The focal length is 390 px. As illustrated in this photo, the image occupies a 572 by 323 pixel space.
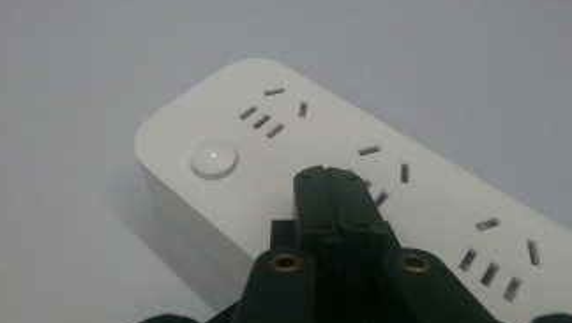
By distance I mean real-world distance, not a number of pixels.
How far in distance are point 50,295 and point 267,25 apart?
17.3cm

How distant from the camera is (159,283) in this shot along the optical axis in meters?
0.130

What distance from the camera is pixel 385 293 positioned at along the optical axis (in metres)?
0.068

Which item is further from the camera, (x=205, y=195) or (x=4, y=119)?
(x=4, y=119)

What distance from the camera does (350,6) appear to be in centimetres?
24.2

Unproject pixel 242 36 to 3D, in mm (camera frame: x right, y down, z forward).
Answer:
(-24, -70, 218)

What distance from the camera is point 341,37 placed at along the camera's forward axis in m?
0.221

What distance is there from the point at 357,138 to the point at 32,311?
0.402 feet

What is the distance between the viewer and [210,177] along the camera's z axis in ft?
0.392

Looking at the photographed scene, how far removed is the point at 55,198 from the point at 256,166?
8.6cm

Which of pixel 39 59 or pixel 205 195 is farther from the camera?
pixel 39 59

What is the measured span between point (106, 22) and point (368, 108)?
15.7 centimetres

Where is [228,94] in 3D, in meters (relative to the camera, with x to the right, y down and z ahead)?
(-0.021, -0.025, 0.143)

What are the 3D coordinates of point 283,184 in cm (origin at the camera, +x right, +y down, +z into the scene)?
(-0.1, 0.7, 12.0)

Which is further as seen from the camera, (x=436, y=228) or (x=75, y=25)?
(x=75, y=25)

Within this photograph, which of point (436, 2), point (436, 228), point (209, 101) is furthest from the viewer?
point (436, 2)

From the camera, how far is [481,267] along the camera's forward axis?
0.105 m

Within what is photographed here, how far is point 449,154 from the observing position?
17.1cm

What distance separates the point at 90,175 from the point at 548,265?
0.163 metres

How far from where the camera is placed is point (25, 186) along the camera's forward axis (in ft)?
0.498

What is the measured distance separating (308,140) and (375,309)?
6.9 cm

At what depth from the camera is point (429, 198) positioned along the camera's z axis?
0.119 meters

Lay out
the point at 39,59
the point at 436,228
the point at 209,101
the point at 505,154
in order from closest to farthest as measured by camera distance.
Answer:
the point at 436,228 → the point at 209,101 → the point at 505,154 → the point at 39,59
